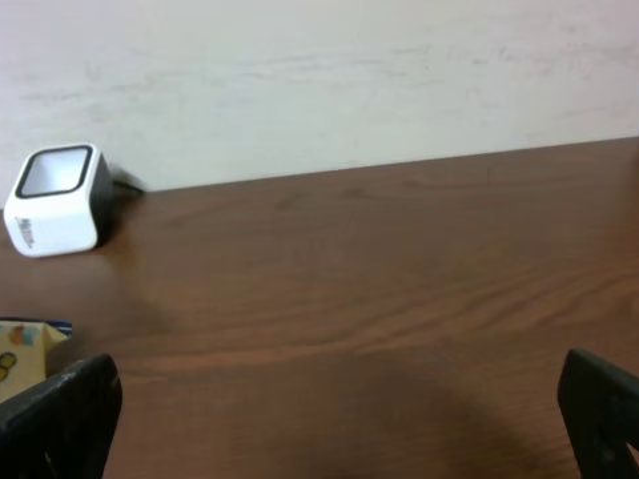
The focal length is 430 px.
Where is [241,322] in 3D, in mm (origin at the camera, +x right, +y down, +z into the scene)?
(-64, 69, 359)

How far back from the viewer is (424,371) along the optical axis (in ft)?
0.978

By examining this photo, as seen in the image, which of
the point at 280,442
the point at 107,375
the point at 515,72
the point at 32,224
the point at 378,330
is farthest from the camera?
the point at 515,72

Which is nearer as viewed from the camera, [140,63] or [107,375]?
[107,375]

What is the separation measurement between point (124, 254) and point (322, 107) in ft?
0.972

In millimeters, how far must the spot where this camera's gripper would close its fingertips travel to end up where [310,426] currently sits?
195

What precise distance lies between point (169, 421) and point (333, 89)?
0.420 meters

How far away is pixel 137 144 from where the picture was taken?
0.565 m

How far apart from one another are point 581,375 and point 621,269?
0.353m

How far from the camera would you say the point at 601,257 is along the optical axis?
386 mm

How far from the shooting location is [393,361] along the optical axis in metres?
0.309

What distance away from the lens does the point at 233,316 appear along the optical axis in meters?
0.367

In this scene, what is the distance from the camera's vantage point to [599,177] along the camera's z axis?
1.697 ft

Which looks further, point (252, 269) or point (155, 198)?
point (155, 198)

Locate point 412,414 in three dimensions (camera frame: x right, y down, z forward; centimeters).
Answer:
(5.9, 11.1, 27.1)

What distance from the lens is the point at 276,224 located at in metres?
0.491

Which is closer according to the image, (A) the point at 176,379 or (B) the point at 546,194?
(A) the point at 176,379

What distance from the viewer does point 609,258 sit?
1.256ft

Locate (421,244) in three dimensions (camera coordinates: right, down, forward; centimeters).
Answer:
(10.2, 0.5, 43.0)

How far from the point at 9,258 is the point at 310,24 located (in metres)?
0.429

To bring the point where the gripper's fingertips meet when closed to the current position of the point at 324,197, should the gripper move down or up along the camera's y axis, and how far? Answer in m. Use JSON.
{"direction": "up", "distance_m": 0.087}

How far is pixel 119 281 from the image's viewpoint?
425 millimetres

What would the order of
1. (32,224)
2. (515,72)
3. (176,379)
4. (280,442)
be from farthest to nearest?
(515,72), (32,224), (176,379), (280,442)

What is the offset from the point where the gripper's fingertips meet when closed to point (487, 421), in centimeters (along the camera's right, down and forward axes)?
(10.0, 7.7, 16.6)

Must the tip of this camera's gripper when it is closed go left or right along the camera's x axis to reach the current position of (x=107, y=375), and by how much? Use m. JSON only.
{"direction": "left", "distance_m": 0.047}

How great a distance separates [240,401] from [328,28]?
0.423 meters

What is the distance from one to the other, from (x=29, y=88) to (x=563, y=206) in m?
0.634
